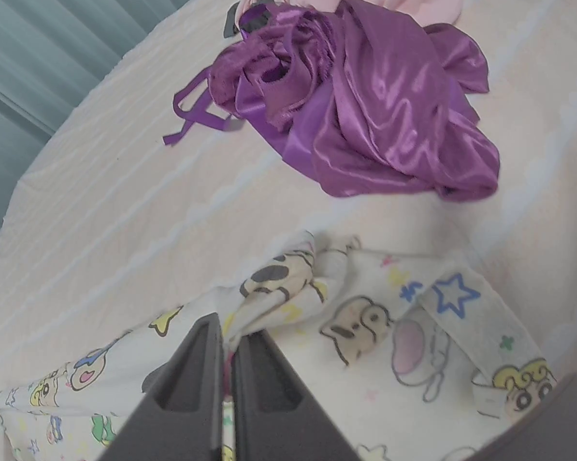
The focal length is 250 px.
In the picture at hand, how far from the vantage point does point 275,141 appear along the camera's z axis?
8.34 inches

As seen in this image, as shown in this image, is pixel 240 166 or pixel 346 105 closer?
pixel 346 105

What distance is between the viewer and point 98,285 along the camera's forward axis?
0.233m

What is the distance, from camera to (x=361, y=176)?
156 millimetres

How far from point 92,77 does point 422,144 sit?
4.865 feet

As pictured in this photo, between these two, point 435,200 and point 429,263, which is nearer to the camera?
point 429,263

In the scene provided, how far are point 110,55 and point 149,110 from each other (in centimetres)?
103.6

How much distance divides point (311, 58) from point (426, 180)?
0.397ft

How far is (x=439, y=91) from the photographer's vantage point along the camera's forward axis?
131 mm

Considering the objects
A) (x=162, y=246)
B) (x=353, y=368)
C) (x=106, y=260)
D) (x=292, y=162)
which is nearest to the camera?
(x=353, y=368)

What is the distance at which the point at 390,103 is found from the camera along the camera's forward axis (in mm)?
141

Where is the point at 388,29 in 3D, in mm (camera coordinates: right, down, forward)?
(80, -134, 142)

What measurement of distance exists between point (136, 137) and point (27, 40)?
1225 millimetres

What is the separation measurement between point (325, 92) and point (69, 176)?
1.906ft

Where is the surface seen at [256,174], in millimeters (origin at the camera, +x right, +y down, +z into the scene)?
(-26, -48, 208)

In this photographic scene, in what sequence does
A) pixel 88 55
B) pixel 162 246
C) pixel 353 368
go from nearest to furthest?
pixel 353 368 < pixel 162 246 < pixel 88 55

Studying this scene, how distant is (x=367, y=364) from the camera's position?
0.429 feet

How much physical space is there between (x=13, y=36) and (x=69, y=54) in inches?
12.87

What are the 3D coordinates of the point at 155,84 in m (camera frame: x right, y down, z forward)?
(-0.257, -0.292, 0.396)

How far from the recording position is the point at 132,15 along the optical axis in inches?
30.05

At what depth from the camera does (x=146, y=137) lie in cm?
31.5

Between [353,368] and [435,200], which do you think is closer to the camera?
[353,368]

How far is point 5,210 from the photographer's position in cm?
102.8
